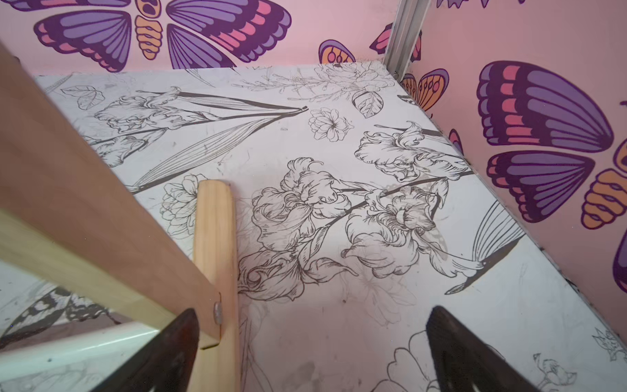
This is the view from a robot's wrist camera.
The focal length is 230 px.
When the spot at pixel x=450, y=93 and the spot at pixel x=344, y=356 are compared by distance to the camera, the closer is the spot at pixel x=344, y=356.
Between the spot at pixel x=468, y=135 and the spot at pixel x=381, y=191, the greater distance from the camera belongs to the spot at pixel x=468, y=135.
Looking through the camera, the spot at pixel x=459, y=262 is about 7.8 inches away.
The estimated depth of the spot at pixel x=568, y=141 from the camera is 8.3 inches.
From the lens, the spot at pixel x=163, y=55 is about 13.9 inches away.
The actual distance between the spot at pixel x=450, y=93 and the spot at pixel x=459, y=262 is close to 9.6 inches.
